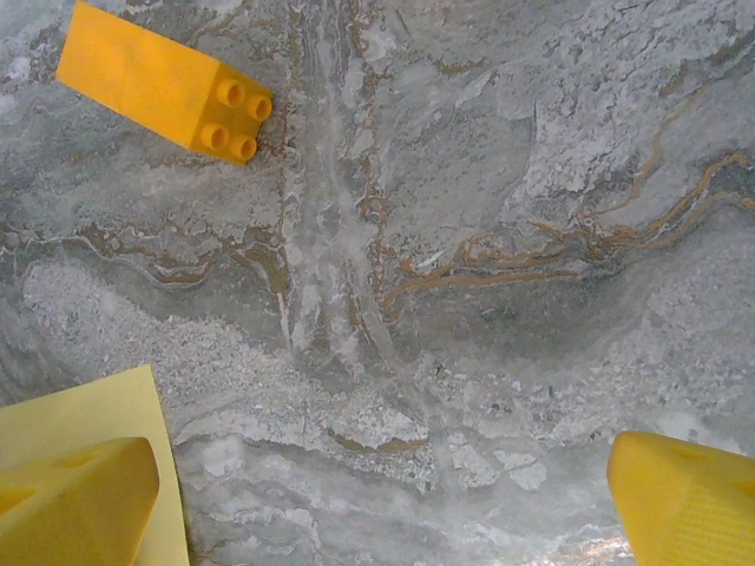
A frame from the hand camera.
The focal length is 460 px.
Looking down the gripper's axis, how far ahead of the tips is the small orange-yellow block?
107 millimetres.

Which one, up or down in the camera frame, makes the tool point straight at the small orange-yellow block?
Up.

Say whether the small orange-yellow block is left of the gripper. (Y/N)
Y.

